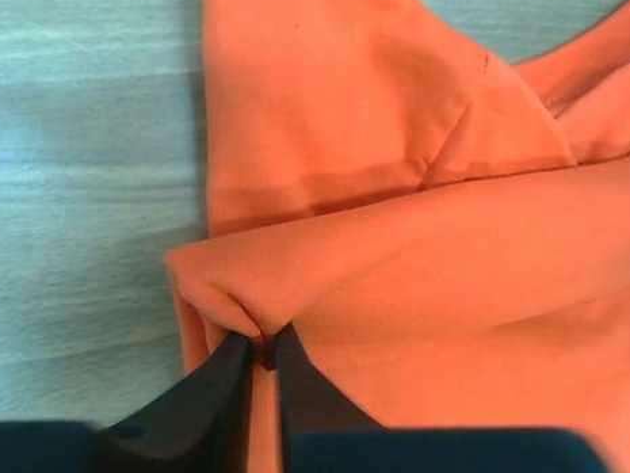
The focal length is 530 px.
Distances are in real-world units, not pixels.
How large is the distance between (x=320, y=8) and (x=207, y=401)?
12.1 centimetres

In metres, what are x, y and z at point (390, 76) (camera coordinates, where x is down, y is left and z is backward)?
(-0.049, -0.023, -0.169)

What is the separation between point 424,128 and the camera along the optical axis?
0.568 feet

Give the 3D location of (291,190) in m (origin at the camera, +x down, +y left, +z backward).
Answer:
(-0.014, 0.007, -0.160)

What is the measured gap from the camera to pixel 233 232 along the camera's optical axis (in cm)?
15.9

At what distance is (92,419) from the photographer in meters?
0.16

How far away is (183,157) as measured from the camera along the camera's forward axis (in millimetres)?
158

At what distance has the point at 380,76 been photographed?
16.8 centimetres

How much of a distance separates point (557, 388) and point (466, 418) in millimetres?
37

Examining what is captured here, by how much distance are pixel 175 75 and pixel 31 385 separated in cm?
10.2

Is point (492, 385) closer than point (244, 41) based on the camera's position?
No

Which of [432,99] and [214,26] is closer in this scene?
[214,26]

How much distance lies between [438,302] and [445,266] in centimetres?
1.2

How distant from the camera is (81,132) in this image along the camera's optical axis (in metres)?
0.15

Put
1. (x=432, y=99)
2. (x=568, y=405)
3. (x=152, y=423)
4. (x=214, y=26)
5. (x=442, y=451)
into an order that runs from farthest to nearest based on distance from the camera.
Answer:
(x=568, y=405) > (x=432, y=99) > (x=214, y=26) > (x=152, y=423) > (x=442, y=451)

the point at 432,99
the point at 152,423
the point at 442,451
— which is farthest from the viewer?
the point at 432,99

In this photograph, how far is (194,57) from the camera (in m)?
0.15

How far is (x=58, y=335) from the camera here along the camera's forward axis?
6.02 inches

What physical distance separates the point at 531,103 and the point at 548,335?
8.1 cm

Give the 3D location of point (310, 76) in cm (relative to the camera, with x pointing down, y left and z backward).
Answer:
(-4.7, 0.1, -16.0)

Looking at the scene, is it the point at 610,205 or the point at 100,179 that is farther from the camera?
the point at 610,205

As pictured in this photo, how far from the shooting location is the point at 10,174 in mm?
142
